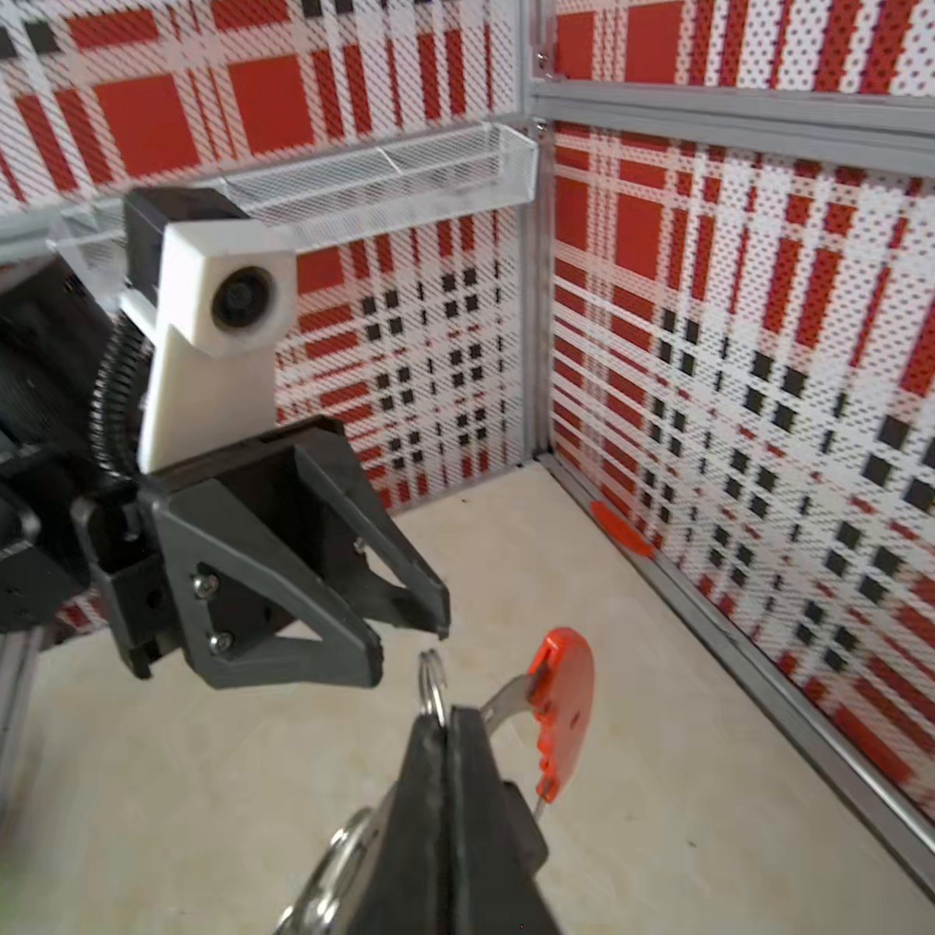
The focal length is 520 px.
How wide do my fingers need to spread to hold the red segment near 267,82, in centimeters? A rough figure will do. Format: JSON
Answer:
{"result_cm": 6}
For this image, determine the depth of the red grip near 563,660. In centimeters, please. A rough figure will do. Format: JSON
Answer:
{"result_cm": 14}
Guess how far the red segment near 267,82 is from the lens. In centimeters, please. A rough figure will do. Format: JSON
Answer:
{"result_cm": 51}
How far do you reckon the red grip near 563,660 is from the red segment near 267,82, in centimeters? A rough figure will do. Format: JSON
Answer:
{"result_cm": 57}
